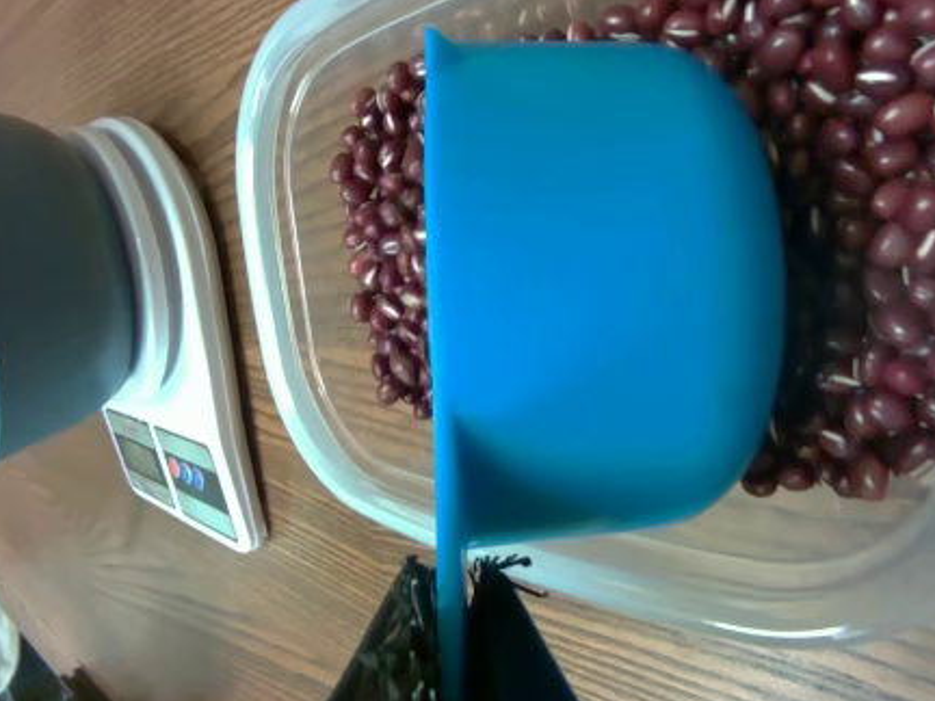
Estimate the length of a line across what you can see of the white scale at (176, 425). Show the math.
True span ≈ 21.6 cm
Edges: (122, 120), (194, 527)
Span in pixels = √((194 - 122)² + (527 - 120)²) = 413 px
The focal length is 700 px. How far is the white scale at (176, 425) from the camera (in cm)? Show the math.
Distance = focal length × true span / span in pixels = 700 × 21.6 / 413 = 36.6 cm
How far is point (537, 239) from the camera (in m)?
0.092
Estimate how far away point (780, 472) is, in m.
0.122
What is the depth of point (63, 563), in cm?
67.9
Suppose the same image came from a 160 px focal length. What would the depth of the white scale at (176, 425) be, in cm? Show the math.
Distance = focal length × true span / span in pixels = 160 × 21.6 / 413 = 8.4 cm
